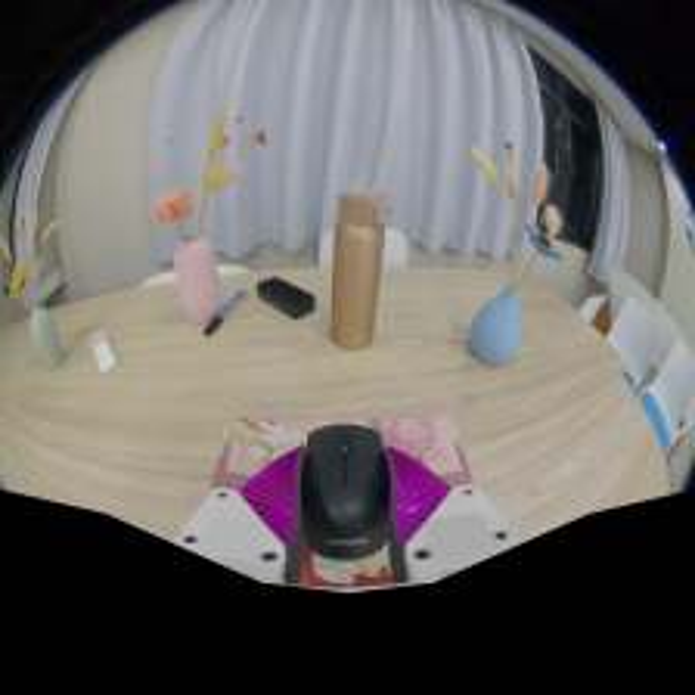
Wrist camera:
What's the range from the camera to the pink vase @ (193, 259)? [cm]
34.4 centimeters.
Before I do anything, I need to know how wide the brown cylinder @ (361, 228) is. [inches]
2.4 inches.
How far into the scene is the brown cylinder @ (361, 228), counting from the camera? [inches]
11.3 inches.
